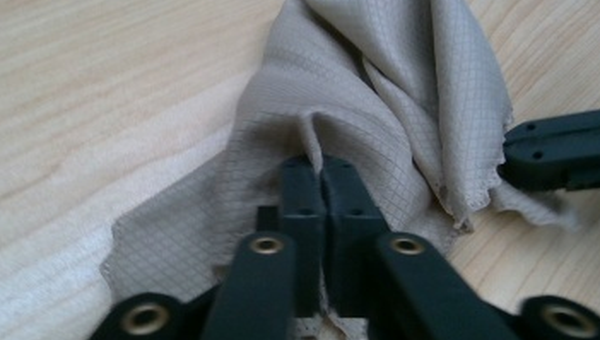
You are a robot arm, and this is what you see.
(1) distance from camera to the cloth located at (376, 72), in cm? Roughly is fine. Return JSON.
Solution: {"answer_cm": 15}
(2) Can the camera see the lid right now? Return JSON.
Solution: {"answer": false}
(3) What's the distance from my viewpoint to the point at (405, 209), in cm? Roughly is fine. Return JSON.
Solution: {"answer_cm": 11}
